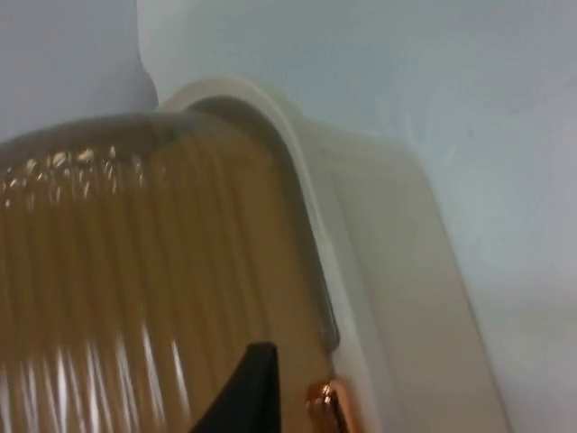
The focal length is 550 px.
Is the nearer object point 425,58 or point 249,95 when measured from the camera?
point 249,95

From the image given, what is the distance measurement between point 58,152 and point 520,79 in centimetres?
23.2

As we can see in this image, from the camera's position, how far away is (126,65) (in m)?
0.559

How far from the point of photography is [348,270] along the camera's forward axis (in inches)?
8.55

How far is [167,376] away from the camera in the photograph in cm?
20.4

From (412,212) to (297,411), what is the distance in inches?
5.46

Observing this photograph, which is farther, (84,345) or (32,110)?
(32,110)

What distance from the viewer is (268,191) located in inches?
9.00

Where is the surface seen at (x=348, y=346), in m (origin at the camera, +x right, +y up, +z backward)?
(0.021, -0.045, -0.208)

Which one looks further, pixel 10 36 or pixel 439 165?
pixel 10 36

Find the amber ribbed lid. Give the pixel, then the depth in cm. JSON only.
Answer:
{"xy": [136, 289], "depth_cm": 21.2}

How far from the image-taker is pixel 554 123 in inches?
11.18

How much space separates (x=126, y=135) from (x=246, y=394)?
147 millimetres

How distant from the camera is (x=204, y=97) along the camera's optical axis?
0.882 feet

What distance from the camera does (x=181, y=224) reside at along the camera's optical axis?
0.714 feet

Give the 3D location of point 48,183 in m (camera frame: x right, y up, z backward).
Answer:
(-0.098, 0.017, -0.224)

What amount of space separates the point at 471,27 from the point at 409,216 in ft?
0.380

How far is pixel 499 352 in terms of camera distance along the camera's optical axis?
304mm
